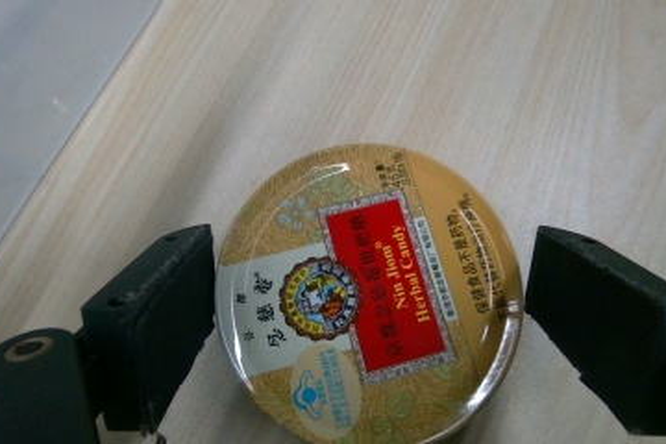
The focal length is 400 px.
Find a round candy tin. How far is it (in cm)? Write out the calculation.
Location: (370, 282)
Edge pixels: (217, 293), (520, 293)
Size in pixels = 520 − 217 = 303 px
Real size ≈ 6.9 cm
Depth = focal length × real size / size in pixels = 400 × 6.9 / 303 = 9.1 cm
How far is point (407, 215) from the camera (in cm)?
9.6
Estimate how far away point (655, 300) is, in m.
0.062
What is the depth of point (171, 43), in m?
0.135
